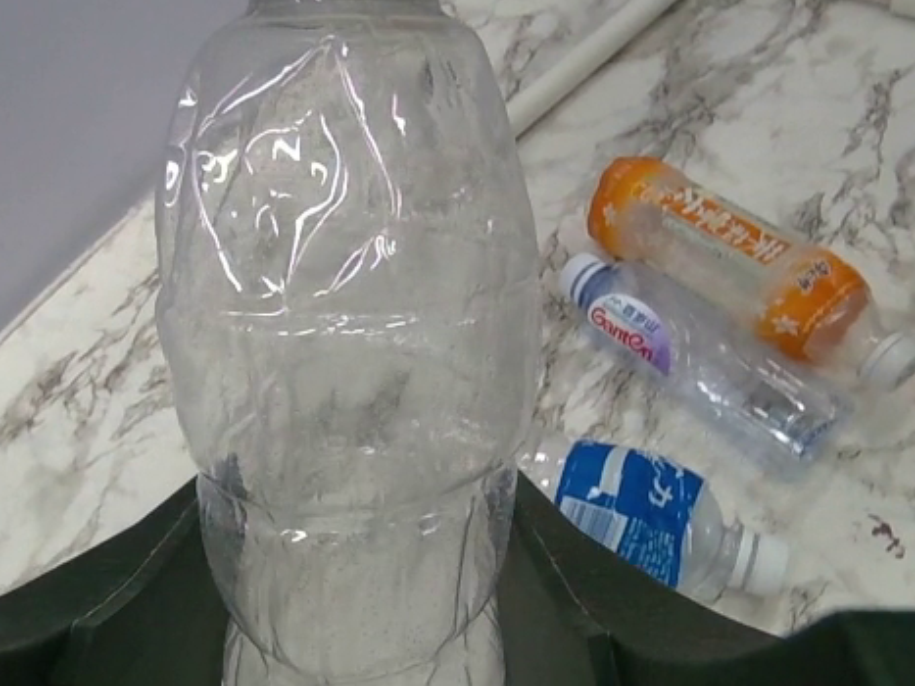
1. When listing objects in order starting from the image's right edge, does the bottle seen at (x=782, y=287) come after or before the gripper?
before
2. From the camera's view, if the gripper moved a little leftward, would the space between it and the bottle seen at (x=782, y=287) get larger or smaller?
larger
